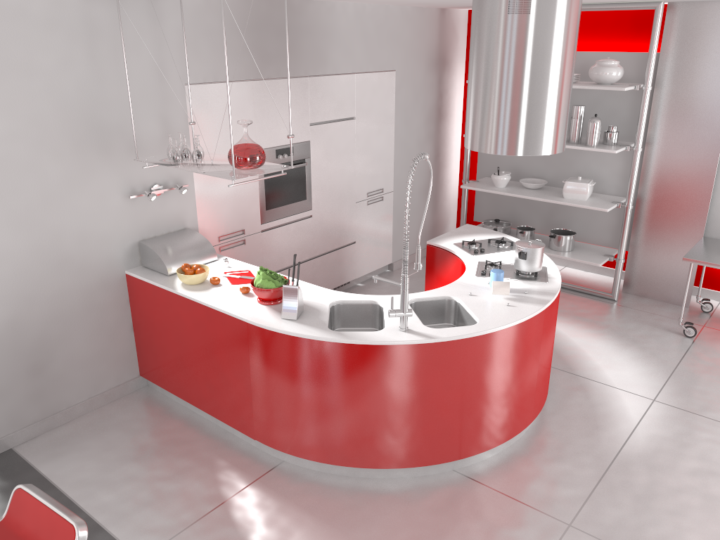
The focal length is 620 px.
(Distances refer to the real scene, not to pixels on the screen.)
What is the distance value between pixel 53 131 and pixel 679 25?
4830 millimetres

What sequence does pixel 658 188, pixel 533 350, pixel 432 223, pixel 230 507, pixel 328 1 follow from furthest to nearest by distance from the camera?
pixel 432 223 → pixel 658 188 → pixel 328 1 → pixel 533 350 → pixel 230 507

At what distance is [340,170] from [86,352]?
8.72ft

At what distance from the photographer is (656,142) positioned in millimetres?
5509

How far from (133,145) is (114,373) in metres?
1.54

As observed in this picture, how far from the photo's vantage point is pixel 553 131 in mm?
3784

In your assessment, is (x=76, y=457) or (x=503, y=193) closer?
(x=76, y=457)

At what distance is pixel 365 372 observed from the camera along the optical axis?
3.24 metres

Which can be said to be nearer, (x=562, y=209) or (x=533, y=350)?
(x=533, y=350)

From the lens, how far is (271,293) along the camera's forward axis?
3.54 meters

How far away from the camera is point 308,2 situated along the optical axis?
4.86 meters

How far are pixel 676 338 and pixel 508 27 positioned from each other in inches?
121

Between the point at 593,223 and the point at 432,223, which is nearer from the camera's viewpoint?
the point at 593,223

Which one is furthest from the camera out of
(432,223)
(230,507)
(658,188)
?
(432,223)

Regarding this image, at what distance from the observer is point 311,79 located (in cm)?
507

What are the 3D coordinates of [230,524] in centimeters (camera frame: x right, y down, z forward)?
(-66, 130, 318)

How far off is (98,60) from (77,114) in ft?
1.13

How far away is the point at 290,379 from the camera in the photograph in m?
3.38

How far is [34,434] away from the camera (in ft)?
12.7

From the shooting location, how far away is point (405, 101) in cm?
614

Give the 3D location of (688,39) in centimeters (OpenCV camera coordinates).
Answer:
(271, -190, 514)

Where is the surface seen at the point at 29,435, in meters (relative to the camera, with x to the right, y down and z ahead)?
(-2.03, 1.02, 3.84)

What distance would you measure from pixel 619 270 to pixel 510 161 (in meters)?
1.59
